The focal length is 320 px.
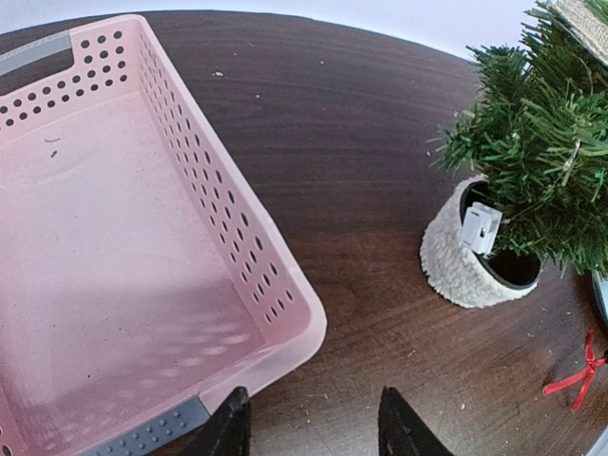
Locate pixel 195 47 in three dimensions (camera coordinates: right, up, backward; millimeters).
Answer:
(-140, 228, -321)

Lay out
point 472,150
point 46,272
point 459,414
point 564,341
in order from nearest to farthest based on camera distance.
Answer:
point 472,150
point 46,272
point 459,414
point 564,341

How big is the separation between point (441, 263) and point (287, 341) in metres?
0.161

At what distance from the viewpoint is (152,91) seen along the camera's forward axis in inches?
8.85

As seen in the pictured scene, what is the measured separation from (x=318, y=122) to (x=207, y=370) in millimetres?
251

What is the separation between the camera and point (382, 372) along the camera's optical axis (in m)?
0.216

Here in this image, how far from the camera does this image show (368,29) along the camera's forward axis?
0.490 m

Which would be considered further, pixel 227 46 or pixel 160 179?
pixel 227 46

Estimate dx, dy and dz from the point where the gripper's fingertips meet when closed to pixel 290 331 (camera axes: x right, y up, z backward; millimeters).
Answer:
(-12, 6, -62)

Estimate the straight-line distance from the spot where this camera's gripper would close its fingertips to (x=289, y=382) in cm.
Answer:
11.2

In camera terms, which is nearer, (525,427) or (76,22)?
(525,427)

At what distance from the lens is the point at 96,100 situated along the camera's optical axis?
0.238 metres

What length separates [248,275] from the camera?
0.187 m

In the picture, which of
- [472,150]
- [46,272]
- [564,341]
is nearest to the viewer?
[472,150]

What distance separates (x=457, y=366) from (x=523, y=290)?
0.275 ft

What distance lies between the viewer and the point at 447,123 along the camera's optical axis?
390 mm

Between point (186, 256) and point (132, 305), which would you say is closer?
point (132, 305)

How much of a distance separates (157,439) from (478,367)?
25.3 cm

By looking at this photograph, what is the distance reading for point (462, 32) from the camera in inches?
20.52

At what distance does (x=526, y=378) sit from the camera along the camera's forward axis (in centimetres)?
24.8

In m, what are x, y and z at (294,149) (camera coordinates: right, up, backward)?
(-0.016, 0.081, -0.286)

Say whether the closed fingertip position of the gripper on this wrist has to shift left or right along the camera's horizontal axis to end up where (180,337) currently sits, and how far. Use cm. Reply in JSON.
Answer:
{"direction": "left", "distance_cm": 8.5}

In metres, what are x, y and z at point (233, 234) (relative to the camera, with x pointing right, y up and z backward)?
(-0.045, 0.002, -0.181)

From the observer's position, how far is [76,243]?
0.618 feet

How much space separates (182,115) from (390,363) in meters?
0.224

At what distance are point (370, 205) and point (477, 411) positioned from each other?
0.207m

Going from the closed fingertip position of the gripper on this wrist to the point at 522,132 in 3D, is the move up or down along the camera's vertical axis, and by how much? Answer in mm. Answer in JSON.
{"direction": "up", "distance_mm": 101}
